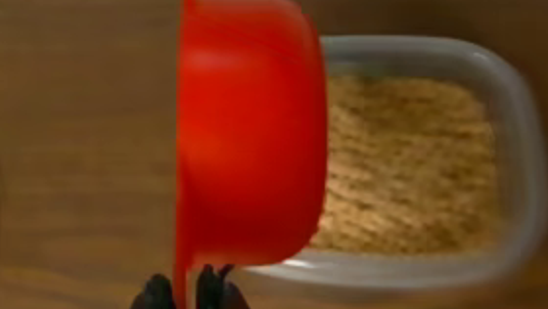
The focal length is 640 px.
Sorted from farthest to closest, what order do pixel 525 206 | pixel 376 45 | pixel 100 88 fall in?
pixel 100 88
pixel 376 45
pixel 525 206

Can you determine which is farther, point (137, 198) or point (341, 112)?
point (137, 198)

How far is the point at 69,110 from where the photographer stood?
0.400 metres

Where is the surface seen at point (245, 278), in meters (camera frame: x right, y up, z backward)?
(-0.017, -0.069, -0.363)

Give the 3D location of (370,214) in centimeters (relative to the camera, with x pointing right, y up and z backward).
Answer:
(4.6, -2.9, -32.5)

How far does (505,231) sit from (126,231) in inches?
7.92

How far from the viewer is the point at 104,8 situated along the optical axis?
0.426 meters

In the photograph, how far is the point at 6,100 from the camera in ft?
1.324

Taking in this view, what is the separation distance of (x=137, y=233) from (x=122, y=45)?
5.07 inches

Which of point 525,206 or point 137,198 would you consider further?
point 137,198

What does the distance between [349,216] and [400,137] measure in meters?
0.048

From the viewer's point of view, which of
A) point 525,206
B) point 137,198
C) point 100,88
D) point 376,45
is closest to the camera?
point 525,206

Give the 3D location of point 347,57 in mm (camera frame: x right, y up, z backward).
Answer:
(36, 50, -333)

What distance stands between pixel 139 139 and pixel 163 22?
0.085 meters

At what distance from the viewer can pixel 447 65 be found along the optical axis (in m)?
0.332

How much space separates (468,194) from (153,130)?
0.604 feet

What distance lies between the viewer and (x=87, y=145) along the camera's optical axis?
39.2 centimetres

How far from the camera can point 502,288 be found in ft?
1.171

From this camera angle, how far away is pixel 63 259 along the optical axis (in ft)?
1.206

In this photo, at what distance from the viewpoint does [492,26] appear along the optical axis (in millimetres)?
408

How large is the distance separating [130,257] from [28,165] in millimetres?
92

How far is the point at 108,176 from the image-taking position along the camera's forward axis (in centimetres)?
38.4
